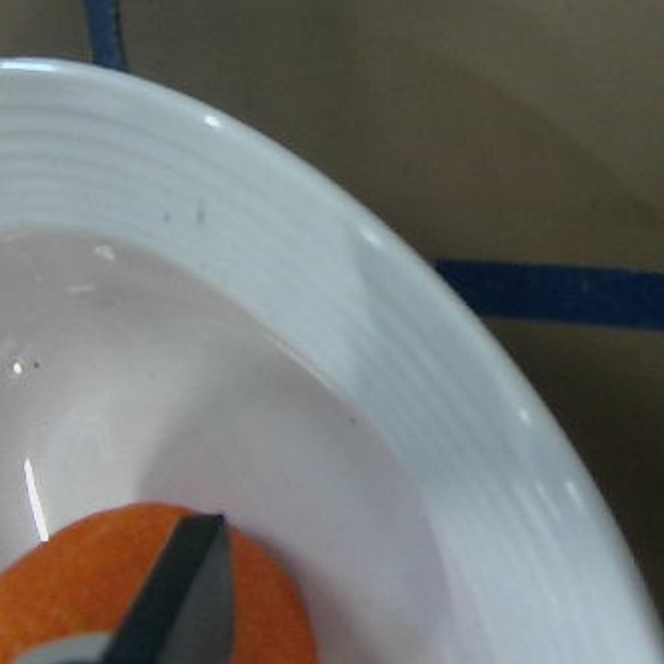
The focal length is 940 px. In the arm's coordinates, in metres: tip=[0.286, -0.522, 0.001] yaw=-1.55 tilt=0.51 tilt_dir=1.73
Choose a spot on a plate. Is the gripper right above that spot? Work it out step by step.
Plate: pixel (79, 298)
Going straight down, the gripper lands at: (507, 530)
Gap right in the image ≈ -0.087 m
Gap up in the image ≈ 0.034 m
Image right, in the arm's axes = (cos(yaw), sin(yaw)) = (cos(-1.55), sin(-1.55)) = (0.021, -1.000)
Image up, in the arm's axes = (-sin(yaw), cos(yaw)) = (1.000, 0.021)
Move = gap right · image right + gap up · image up = -0.087 · (0.021, -1.000) + 0.034 · (1.000, 0.021) = (0.032, 0.088) m
New position = tip + move = (0.286, -0.522) + (0.032, 0.088) = (0.318, -0.434) m
Length of the move = √(0.032² + 0.088²) = 0.094 m
Lined up (within 0.02 m)? 0.094 ≥ 0.02, so no
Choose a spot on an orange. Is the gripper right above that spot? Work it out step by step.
Orange: pixel (75, 586)
Going straight down, the gripper lands at: (507, 530)
Gap right in the image ≈ -0.063 m
Gap up in the image ≈ -0.007 m
Image right, in the arm's axes = (cos(yaw), sin(yaw)) = (cos(-1.55), sin(-1.55)) = (0.021, -1.000)
Image up, in the arm's axes = (-sin(yaw), cos(yaw)) = (1.000, 0.021)
Move = gap right · image right + gap up · image up = -0.063 · (0.021, -1.000) + (-0.007) · (1.000, 0.021) = (-0.008, 0.063) m
New position = tip + move = (0.286, -0.522) + (-0.008, 0.063) = (0.278, -0.459) m
Length of the move = √((-0.008)² + 0.063²) = 0.064 m
Lined up (within 0.02 m)? 0.064 ≥ 0.02, so no
